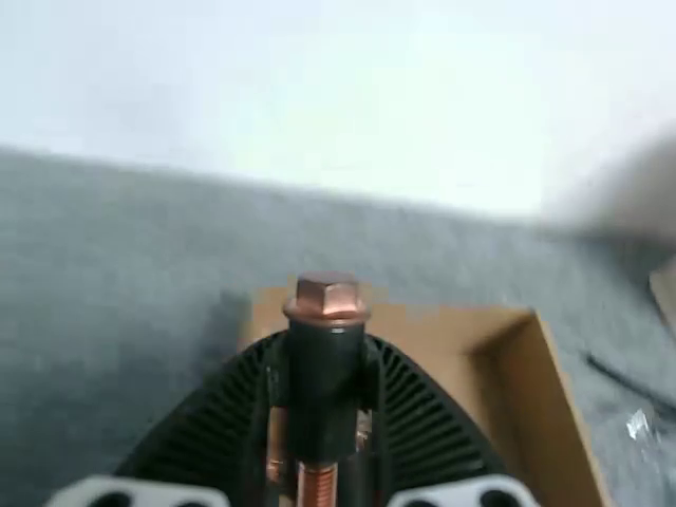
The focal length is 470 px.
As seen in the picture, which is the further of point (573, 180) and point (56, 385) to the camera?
point (573, 180)

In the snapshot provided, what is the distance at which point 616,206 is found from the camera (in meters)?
0.37

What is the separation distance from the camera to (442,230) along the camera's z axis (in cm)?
37.7

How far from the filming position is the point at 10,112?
0.31 m

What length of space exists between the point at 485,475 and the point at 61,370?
0.776 feet

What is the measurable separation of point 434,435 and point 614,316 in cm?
30.8

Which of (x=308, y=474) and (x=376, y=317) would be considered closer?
(x=308, y=474)

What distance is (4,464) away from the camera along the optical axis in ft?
0.68

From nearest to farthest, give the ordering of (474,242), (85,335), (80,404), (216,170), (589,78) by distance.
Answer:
(80,404)
(85,335)
(589,78)
(216,170)
(474,242)

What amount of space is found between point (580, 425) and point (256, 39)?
0.27m

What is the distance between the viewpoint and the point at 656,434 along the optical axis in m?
0.28

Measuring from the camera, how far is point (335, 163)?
13.44 inches

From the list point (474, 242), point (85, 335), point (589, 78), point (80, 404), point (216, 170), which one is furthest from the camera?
point (474, 242)

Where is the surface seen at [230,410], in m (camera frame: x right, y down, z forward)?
(-0.023, 0.031, 0.093)

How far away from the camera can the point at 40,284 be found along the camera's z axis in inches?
10.92

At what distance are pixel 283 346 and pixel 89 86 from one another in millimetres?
269

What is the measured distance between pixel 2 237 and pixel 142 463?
28.8 cm

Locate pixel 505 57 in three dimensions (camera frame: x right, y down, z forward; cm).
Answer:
(9.4, -11.9, 29.0)

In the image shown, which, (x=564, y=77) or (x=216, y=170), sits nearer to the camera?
(x=564, y=77)

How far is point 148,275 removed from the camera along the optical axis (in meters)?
0.30

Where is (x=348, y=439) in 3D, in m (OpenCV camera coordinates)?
(-0.001, 0.047, 0.122)

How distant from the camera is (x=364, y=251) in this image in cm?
34.4

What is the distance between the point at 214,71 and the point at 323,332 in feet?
0.79
